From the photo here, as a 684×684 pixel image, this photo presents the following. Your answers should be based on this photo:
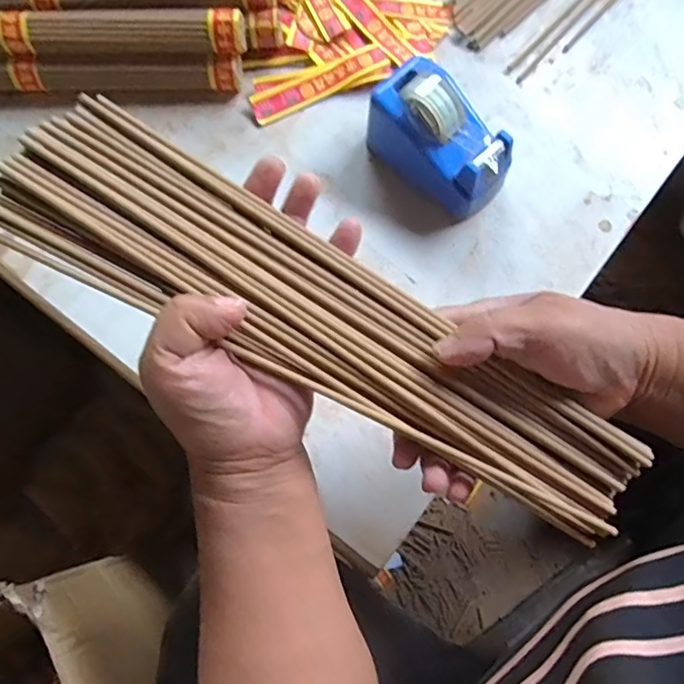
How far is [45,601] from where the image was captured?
36.2cm

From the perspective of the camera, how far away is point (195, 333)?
0.761 feet

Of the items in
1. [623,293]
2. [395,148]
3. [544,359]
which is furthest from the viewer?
[623,293]

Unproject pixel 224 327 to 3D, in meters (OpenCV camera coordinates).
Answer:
(-0.049, -0.006, 0.235)

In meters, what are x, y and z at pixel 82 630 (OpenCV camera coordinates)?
(-0.173, 0.193, 0.368)

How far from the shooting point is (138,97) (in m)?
0.44

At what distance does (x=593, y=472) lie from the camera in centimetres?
26.9

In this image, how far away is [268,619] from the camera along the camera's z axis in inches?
9.93

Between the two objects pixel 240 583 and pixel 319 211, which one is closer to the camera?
pixel 240 583

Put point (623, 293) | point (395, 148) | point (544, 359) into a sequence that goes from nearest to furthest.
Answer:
1. point (544, 359)
2. point (395, 148)
3. point (623, 293)

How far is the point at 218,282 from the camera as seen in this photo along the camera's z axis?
25.4 centimetres

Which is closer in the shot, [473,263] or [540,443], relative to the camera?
[540,443]

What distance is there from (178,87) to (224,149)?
2.34 inches

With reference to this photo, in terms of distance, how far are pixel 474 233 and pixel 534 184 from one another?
0.06 m

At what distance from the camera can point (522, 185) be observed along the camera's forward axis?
41.1cm

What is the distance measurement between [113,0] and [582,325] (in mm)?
405

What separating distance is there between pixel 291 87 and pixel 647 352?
0.32 meters

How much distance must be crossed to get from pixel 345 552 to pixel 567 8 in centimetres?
44.8

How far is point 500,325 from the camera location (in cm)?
24.8

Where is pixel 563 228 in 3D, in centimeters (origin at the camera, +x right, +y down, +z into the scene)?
(16.0, -8.2, 40.2)

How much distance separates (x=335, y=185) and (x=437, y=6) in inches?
6.93

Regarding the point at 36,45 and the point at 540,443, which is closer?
the point at 540,443

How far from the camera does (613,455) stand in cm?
26.5
